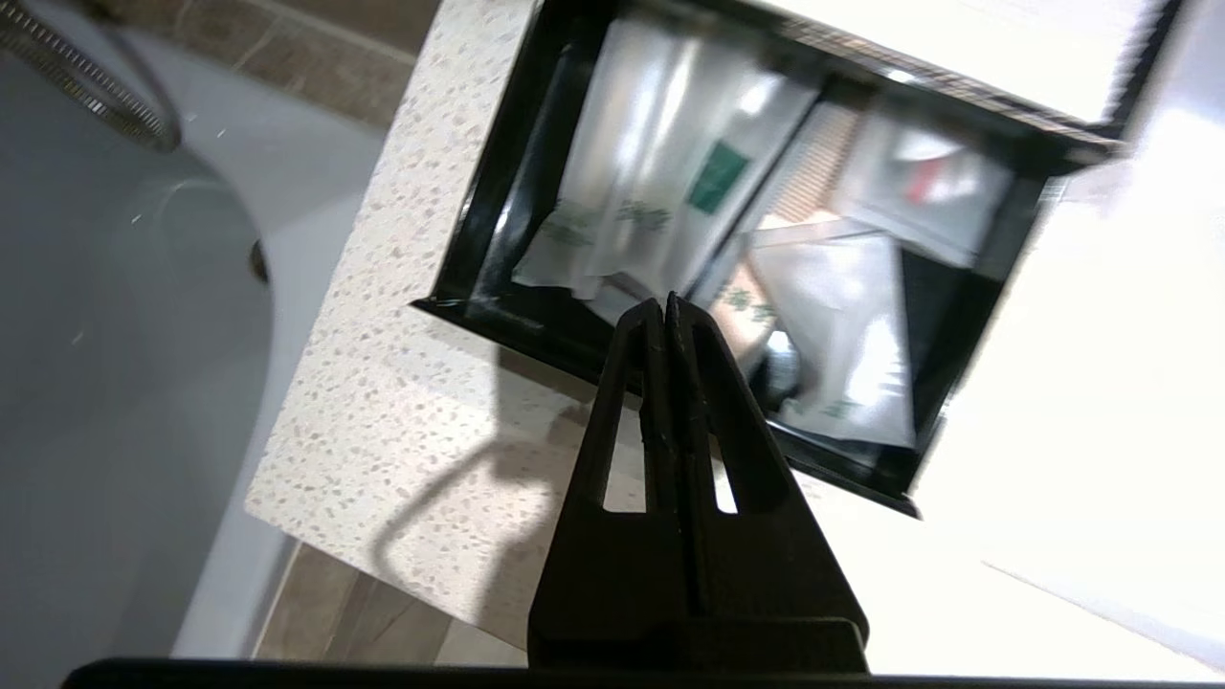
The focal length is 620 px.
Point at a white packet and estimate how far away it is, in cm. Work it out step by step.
Pixel: (827, 266)
Opposite edges: (820, 223), (843, 440)
Size in pixels = √((843 − 820)² + (440 − 223)²) = 218 px
Real size ≈ 8.9 cm
Distance = focal length × real size ÷ size in pixels = 620 × 8.9 ÷ 218 = 25.3 cm
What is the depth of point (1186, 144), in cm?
26.0
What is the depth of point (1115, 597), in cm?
27.2
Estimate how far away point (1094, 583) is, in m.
0.273
